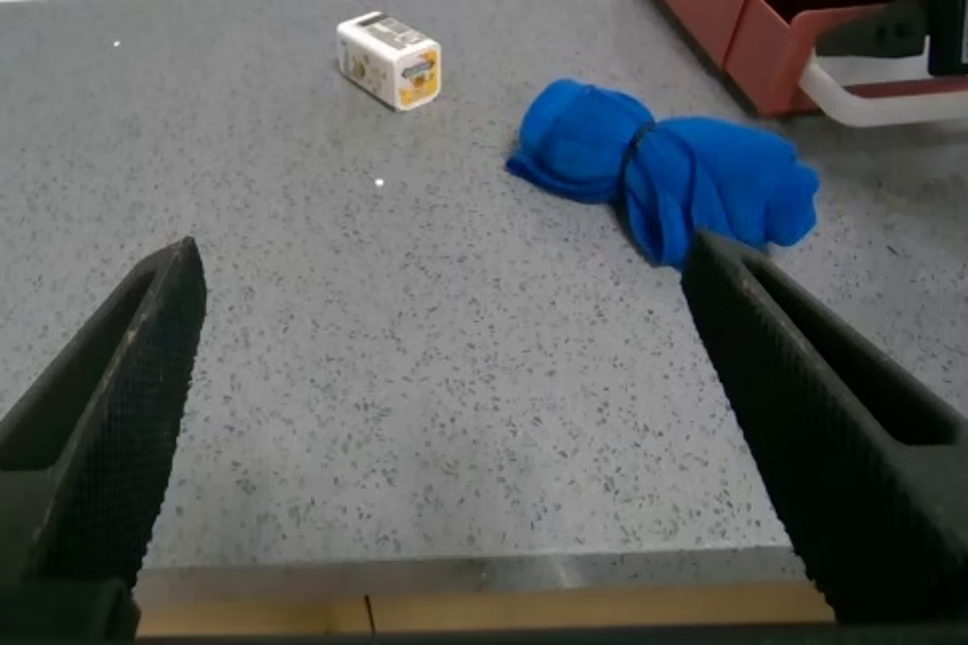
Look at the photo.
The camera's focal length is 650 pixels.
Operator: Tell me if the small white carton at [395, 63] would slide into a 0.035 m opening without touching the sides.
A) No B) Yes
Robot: A
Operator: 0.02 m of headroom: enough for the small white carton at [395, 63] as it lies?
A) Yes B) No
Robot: B
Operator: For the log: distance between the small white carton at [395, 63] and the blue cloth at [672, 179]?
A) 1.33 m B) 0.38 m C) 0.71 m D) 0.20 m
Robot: D
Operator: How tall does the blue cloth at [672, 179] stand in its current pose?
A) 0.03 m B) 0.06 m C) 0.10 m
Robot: B
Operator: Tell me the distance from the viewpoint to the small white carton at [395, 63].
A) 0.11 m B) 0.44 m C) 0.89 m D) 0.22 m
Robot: B
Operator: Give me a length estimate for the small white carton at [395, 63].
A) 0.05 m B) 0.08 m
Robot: B
